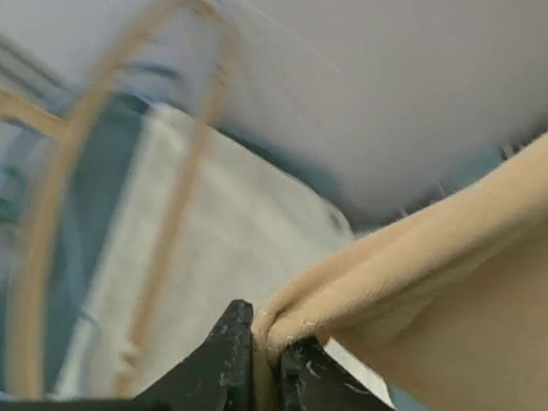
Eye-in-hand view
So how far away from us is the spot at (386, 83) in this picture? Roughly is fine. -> 62 cm
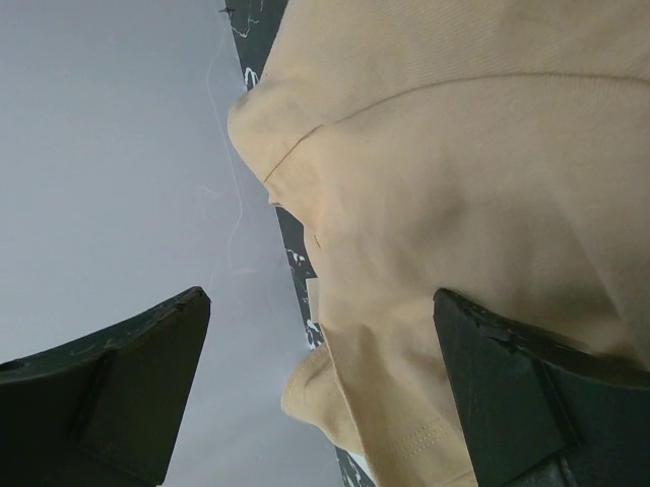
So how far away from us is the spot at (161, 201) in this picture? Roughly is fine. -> 30 cm
